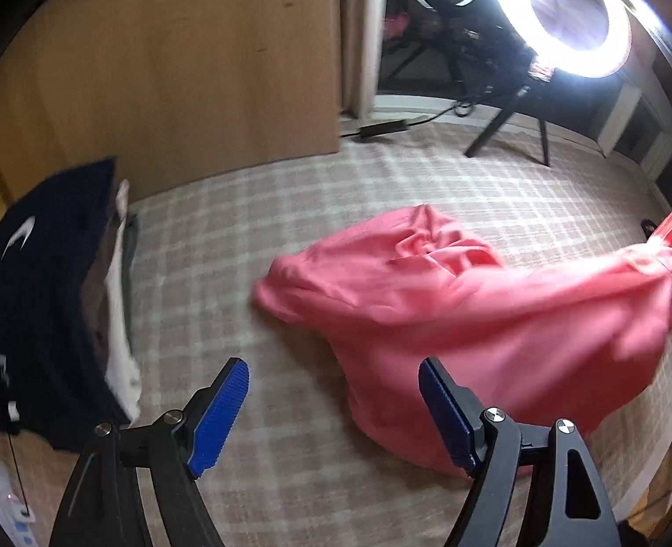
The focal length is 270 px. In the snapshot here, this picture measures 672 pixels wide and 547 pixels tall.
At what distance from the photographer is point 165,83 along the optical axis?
20.0cm

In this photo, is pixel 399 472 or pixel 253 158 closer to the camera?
pixel 399 472

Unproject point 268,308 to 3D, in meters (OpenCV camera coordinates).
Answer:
(-0.053, 0.027, 0.205)

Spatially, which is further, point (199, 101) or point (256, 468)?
point (199, 101)

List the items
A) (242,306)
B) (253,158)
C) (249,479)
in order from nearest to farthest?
(249,479) < (242,306) < (253,158)

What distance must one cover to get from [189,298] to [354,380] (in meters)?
0.152

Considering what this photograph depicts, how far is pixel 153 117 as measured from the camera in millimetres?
225

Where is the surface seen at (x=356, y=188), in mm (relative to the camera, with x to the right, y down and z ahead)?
(21, -91, 280)

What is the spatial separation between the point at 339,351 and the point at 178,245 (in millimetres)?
188

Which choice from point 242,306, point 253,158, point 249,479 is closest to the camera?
point 249,479

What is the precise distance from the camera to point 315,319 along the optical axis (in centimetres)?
19.6

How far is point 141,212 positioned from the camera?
0.882 feet

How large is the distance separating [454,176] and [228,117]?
11.23 inches

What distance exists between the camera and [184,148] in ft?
0.888

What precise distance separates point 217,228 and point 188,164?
0.408 feet

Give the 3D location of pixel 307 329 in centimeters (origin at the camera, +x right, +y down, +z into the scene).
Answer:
(-2.2, 4.2, 19.8)

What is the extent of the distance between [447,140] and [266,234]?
30.2 centimetres

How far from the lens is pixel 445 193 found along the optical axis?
284mm

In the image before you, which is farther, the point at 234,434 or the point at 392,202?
the point at 392,202

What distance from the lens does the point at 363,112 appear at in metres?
0.369

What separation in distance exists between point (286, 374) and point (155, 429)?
0.124 meters

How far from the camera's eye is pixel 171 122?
0.786 ft

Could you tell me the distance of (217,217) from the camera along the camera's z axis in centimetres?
25.6
